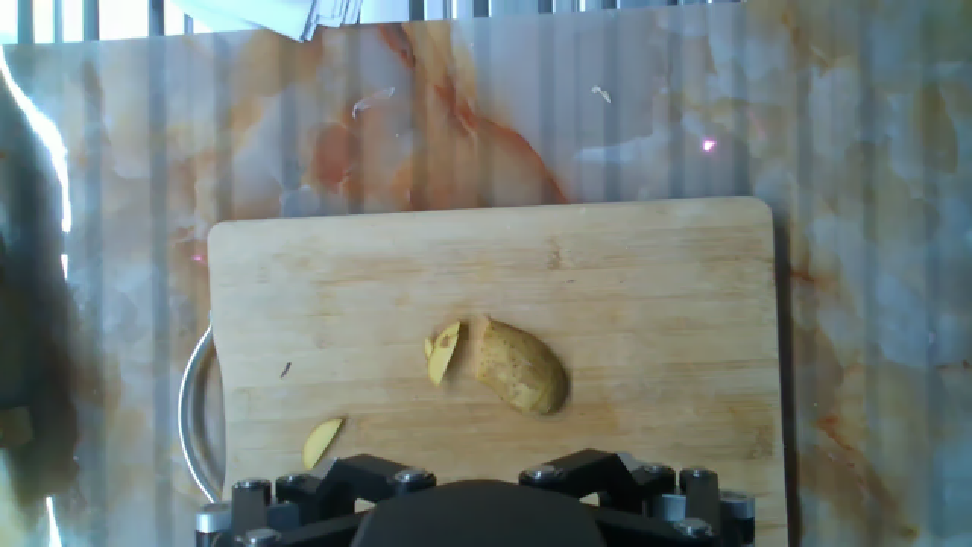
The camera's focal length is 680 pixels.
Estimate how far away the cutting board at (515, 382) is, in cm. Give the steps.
Real size ≈ 32.7 cm
Opposite edges: (226, 396), (778, 370)
Apparent size = √((778 - 226)² + (396 - 370)²) = 553 px
Depth = focal length × real size / apparent size = 680 × 32.7 / 553 = 40.2 cm
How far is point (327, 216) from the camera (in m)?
0.406
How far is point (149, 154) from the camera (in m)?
0.421
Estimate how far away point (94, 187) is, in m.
0.421
